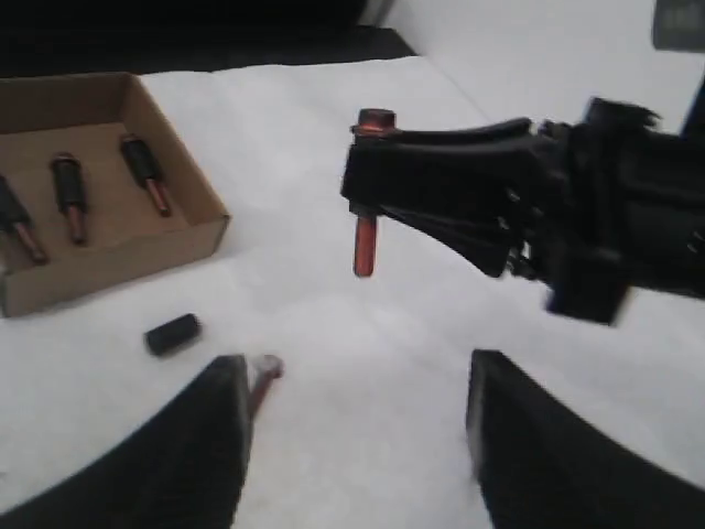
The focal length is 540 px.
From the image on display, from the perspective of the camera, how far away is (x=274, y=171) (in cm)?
50.7

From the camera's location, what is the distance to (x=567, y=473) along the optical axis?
7.2 centimetres

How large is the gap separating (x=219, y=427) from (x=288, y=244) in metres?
0.37

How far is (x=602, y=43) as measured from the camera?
61.5 cm

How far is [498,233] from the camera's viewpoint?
0.690ft

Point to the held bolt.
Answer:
(365, 248)

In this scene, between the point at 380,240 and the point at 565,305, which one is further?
the point at 380,240

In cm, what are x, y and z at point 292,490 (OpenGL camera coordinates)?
(-3.8, -15.6, -34.3)

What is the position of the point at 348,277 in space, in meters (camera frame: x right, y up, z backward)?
(-0.004, -0.031, -0.468)

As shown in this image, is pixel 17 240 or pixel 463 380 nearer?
pixel 17 240

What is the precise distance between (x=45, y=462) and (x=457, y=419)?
11.09 inches

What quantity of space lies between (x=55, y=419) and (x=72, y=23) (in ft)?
1.21

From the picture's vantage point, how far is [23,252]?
1.175 feet

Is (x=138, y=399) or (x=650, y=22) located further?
(x=650, y=22)

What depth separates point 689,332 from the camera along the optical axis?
0.64 m

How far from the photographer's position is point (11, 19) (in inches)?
18.48

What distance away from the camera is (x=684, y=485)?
6.9 cm

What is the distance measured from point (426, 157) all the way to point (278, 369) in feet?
0.76
